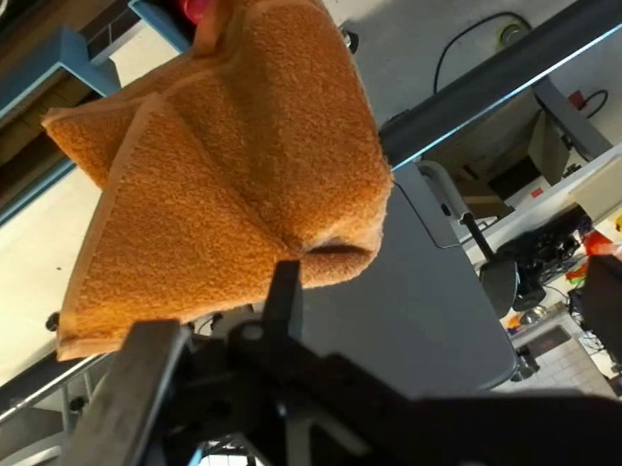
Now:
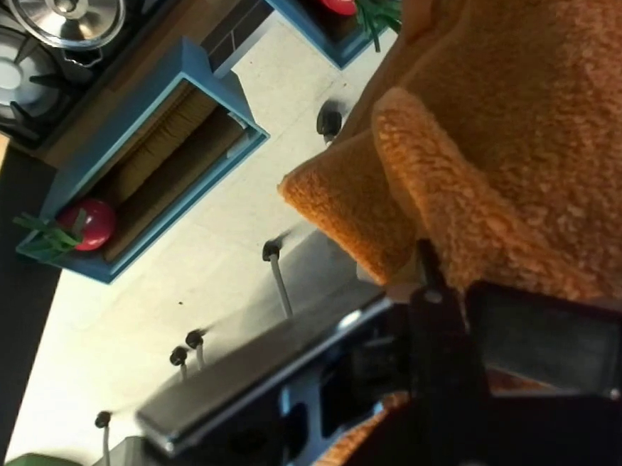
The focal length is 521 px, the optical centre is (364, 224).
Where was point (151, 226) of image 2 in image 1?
[28, 191]
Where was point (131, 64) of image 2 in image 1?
[12, 42]
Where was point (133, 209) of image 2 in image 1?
[10, 174]
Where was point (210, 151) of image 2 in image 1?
hidden
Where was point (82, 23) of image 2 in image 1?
out of view
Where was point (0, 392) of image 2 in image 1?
out of view
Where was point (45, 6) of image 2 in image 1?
out of view
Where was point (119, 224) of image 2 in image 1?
out of view
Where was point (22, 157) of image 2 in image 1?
out of view
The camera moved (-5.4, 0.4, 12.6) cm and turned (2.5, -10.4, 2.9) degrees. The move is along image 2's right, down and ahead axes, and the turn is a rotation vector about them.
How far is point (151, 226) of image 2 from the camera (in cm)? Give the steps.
In image 1: (28, 191)
Lens distortion: small
Without the rotation = (28, 191) rotated by (-2.5, 10.4, -2.9) degrees = (149, 229)
Parallax in y = 229 - 226 = 3 px, too small to triangulate
Estimated depth ≈ 55.0 cm
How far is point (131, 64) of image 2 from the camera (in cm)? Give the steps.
In image 1: (12, 42)
Lens distortion: small
Without the rotation = (12, 42) rotated by (-2.5, 10.4, -2.9) degrees = (132, 97)
Parallax in y = 97 - 64 = 33 px
Pixels from centre = 97 - 224 = -127 px
Depth = (focal length · move down - pixels from centre · move ahead) / parallax = (521 · 0.4 - (-127) · 12.6) / 33 = (208.4 - (-1600.2)) / 33 = 1808.6 / 33 = 54.8 cm
